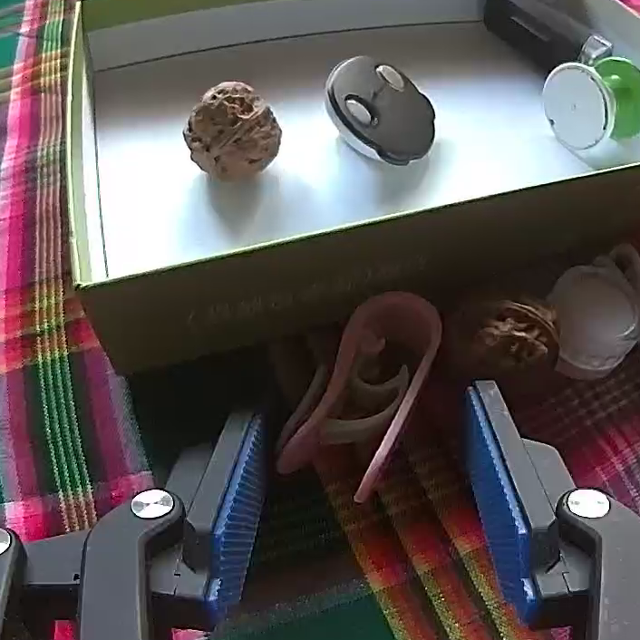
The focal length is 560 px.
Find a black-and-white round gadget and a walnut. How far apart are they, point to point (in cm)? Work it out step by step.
Black-and-white round gadget: pixel (379, 111), depth ≈ 17.2 cm
Walnut: pixel (232, 129), depth ≈ 15.2 cm
Difference in the image plane ≈ 4.3 cm
Depth difference = 17.2 - 15.2 = 2.0 cm
Distance = √(difference in the image plane² + depth difference²) = √(4.3² + 2.0²) = 4.7 cm
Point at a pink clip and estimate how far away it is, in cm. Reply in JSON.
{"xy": [370, 392], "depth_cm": 12.1}
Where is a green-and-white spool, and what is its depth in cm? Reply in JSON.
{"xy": [596, 106], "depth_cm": 18.3}
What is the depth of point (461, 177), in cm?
18.5
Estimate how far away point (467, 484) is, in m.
0.12
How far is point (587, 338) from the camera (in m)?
0.13
